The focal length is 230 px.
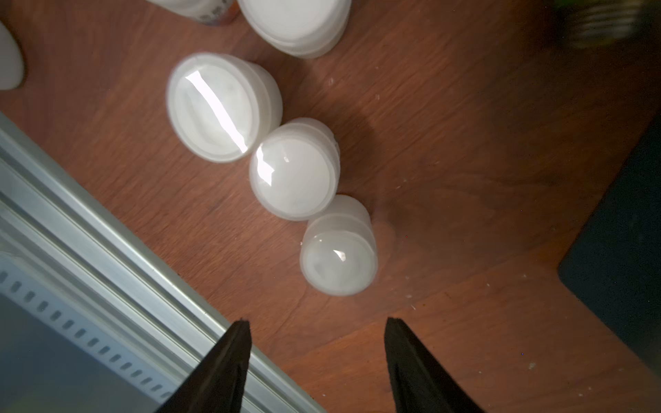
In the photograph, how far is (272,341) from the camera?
175mm

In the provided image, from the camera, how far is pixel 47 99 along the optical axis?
0.119 metres

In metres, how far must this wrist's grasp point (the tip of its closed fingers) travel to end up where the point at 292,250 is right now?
0.054

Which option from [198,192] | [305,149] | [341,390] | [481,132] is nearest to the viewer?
[305,149]

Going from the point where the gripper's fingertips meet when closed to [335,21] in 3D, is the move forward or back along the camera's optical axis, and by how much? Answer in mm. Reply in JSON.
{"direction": "back", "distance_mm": 26}

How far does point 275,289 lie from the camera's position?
0.154 metres

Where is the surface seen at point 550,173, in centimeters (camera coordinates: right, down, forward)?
(10.6, -1.3, 10.7)

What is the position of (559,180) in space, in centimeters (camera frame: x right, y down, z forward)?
(11.1, -1.0, 10.8)

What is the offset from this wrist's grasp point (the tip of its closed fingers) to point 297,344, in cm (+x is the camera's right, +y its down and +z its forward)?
(-1.9, 4.8, 7.9)

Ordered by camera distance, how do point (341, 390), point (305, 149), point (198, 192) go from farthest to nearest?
point (341, 390) > point (198, 192) > point (305, 149)

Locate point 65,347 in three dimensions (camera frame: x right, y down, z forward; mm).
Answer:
(-223, 117, 201)

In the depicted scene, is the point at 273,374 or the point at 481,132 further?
the point at 273,374

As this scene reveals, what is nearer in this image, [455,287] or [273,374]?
[455,287]

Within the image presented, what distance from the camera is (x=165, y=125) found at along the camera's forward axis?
0.119 meters

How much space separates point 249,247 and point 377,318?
0.094 meters

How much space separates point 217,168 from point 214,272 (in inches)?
2.71

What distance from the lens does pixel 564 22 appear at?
0.262ft

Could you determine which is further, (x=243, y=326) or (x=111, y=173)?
(x=111, y=173)

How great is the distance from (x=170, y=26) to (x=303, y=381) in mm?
233

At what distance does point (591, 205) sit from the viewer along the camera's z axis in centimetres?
11.1

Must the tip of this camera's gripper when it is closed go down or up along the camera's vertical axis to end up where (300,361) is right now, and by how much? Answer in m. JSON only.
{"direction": "down", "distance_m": 0.064}

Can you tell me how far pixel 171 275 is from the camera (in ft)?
0.526

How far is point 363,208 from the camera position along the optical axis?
119 millimetres

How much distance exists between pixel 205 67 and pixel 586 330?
0.787 feet

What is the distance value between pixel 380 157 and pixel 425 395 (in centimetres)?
8.5

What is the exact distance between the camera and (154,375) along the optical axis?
0.206 metres

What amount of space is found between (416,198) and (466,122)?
38 millimetres
